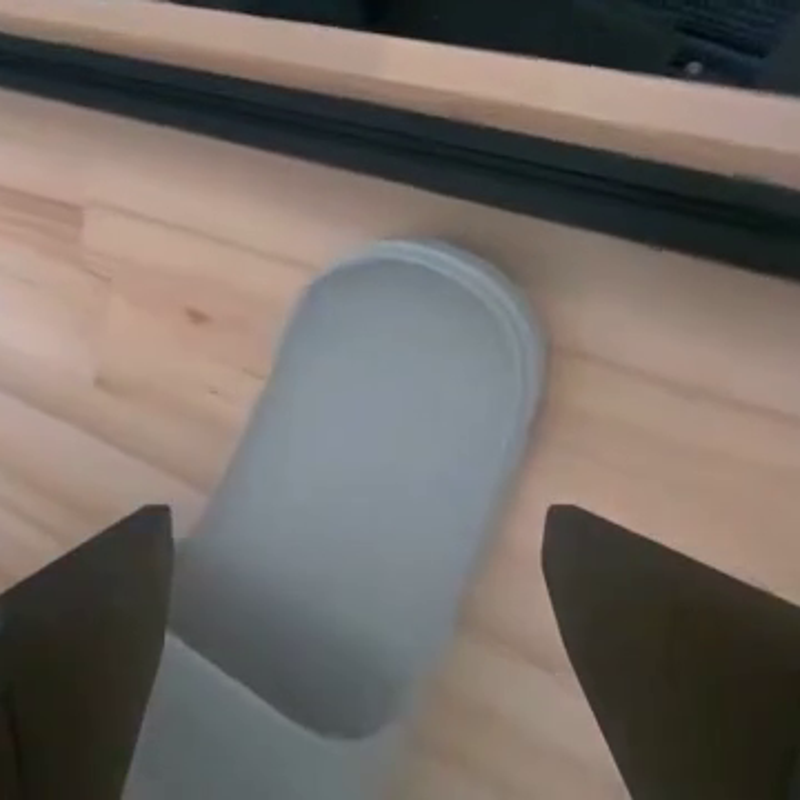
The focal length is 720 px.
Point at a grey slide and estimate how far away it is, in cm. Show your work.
Pixel: (323, 567)
Endpoints: (216, 493), (462, 590)
Size in the image = sqrt((462 - 216)^2 + (590 - 493)^2) = 264 px
Actual size ≈ 9.1 cm
Depth = focal length * actual size / size in the image = 720 * 9.1 / 264 = 24.8 cm
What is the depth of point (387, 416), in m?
0.214
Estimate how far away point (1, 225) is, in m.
0.323
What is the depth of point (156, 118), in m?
0.266
